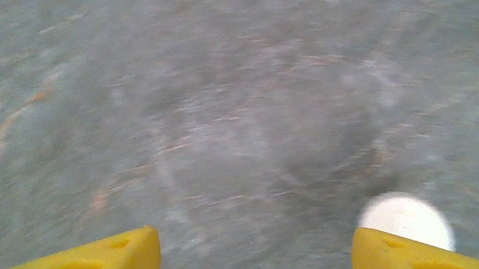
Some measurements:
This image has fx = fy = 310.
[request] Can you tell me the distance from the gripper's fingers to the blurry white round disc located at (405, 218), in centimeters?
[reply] 9.1
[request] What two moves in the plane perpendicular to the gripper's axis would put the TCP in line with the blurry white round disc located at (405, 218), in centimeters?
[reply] 7.3 to the right, then 3.2 down
